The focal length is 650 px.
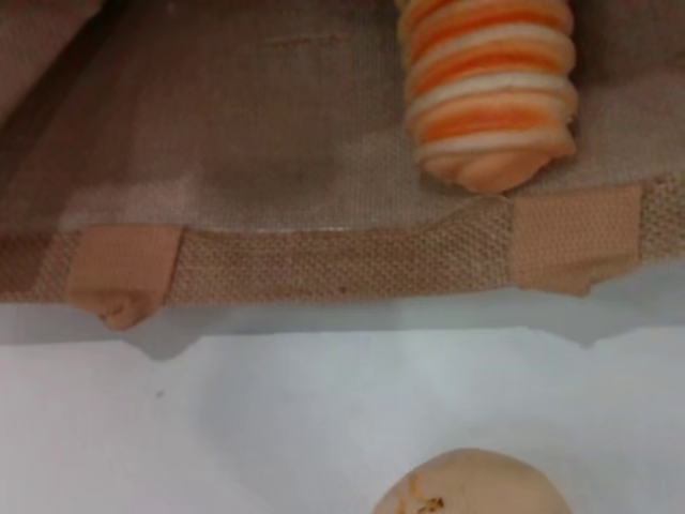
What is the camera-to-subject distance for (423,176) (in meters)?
0.25

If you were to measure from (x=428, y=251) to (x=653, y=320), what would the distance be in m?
0.08

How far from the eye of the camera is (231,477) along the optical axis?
233 millimetres

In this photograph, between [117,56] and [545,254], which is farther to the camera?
[117,56]

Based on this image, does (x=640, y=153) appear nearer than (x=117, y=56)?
Yes

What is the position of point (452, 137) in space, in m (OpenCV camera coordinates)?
(0.034, -0.041, 0.219)

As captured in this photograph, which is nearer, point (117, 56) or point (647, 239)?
point (647, 239)

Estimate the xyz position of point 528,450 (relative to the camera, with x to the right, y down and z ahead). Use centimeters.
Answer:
(6.0, 6.4, 21.8)

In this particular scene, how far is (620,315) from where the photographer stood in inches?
9.06

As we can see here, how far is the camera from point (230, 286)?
0.24 meters

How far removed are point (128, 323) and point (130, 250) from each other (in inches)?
1.21

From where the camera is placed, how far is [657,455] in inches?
8.32

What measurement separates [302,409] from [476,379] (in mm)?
64

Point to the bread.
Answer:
(491, 96)

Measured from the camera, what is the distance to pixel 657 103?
230 millimetres

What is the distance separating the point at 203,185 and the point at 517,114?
0.13 m

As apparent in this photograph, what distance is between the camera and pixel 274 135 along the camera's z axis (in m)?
0.27

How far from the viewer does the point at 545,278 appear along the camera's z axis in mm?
211

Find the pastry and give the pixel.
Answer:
[470, 487]
